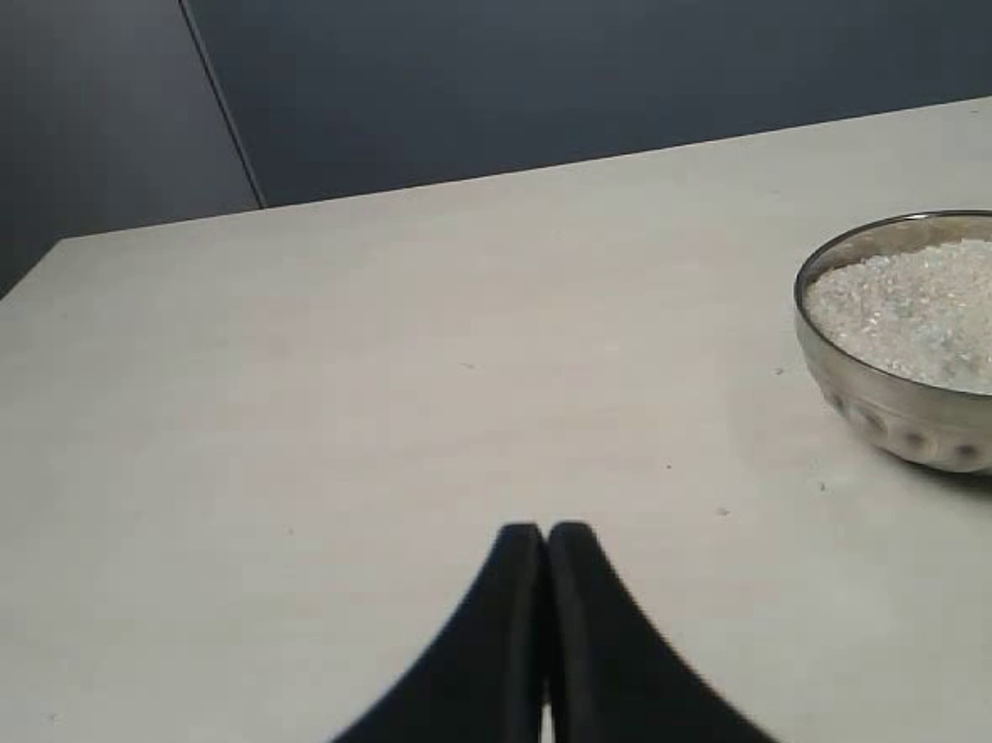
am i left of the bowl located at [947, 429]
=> yes
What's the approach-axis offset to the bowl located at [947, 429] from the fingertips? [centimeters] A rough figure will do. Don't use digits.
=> seventeen centimetres
